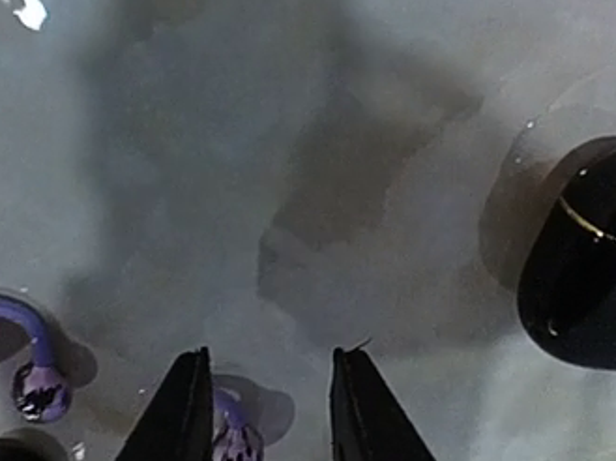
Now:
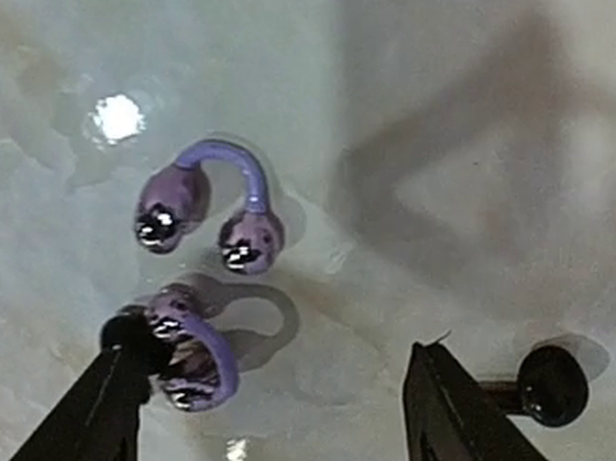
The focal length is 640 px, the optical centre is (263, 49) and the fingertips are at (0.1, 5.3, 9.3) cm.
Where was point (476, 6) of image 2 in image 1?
[250, 164]
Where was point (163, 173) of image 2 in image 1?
out of view
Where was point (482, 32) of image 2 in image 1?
[258, 189]
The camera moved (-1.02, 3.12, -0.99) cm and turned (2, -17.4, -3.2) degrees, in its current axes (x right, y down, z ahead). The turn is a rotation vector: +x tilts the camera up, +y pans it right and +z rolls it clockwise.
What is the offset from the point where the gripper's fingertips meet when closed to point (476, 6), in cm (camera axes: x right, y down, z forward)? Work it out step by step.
Match in image 1: (250, 164)
Lens distortion: small
Corrected for the turn = (250, 164) rotated by (-2, 17.4, 3.2) degrees = (442, 197)
Parallax in y = 197 - 6 = 191 px
Pixels from centre = 197 - 49 = 148 px
Depth = (focal length × move down - pixels from centre × move ahead) / parallax = (640 × 3.12 - 148 × (-0.99)) / 191 = (1996.8 - (-146.52)) / 191 = 2143.32 / 191 = 11.2 cm
Right of the camera = (x - centre x) × depth / focal length = (476 - 263) × 11.2 / 640 = 3.7 cm
Down from the camera = (y - centre y) × depth / focal length = (6 - 49) × 11.2 / 640 = -0.8 cm
Offset = (right, down, depth) - fingertips = (3.7, -0.8, 11.2) - (0.1, 5.3, 9.3) = (3.6, -6.1, 1.9) cm
Is that point where the fingertips would close? no
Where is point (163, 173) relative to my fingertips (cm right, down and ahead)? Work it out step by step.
Match in image 1: out of view, so can't triangulate
Depth ≈ 12.7 cm
Right of the camera = (x - centre x) × depth / focal length = (163 - 263) × 12.7 / 640 = -2.0 cm
Down from the camera = (y - centre y) × depth / focal length = (173 - 49) × 12.7 / 640 = 2.5 cm
Offset = (right, down, depth) - fingertips = (-2.0, 2.5, 12.7) - (0.1, 5.3, 9.3) = (-2.1, -2.8, 3.4) cm
Is that point where the fingertips would close? no
